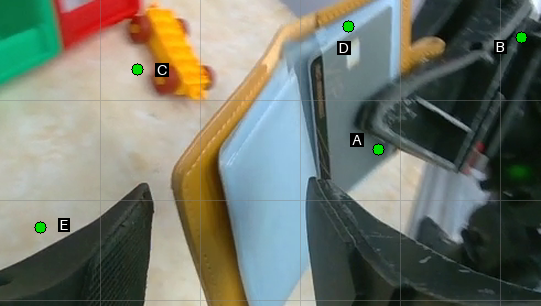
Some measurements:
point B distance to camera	264 millimetres
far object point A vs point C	Point C
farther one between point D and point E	Point E
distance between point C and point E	194 millimetres
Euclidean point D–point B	130 millimetres
